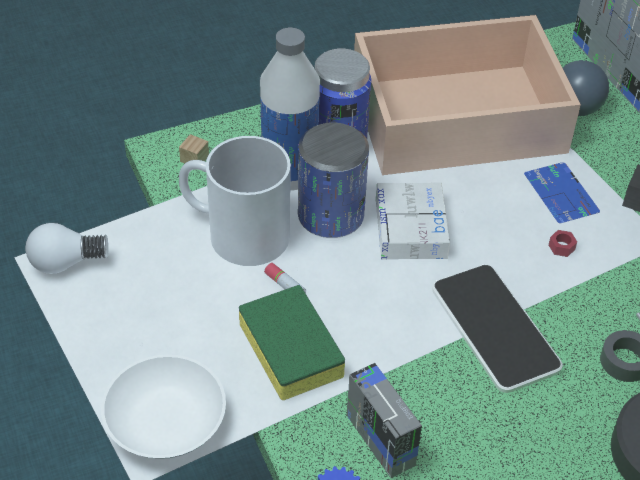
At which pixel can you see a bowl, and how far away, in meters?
(163,406), 1.152 meters

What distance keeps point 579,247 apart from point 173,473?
93.2 cm

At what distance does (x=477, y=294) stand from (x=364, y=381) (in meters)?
0.209

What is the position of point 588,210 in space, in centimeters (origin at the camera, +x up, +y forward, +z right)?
(3.3, 134.6, 30.2)

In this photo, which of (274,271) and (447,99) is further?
(447,99)

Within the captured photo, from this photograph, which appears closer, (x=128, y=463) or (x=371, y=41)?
(x=128, y=463)

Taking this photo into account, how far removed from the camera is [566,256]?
1.298 metres

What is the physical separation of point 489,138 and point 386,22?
1.491 m

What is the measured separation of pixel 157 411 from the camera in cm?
114.8

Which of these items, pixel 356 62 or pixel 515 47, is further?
pixel 515 47

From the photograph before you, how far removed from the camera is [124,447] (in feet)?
3.581

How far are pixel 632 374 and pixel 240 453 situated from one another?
96.4 centimetres

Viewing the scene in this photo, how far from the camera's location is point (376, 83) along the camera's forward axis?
1369 mm

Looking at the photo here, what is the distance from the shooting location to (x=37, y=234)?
4.052ft

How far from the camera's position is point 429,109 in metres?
1.451

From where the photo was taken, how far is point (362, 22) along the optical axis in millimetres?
2801

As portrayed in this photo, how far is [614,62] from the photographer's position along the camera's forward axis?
4.848 feet

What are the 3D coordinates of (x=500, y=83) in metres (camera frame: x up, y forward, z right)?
(0.194, 1.487, 0.224)

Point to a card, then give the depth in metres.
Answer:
(561, 192), 1.364 metres
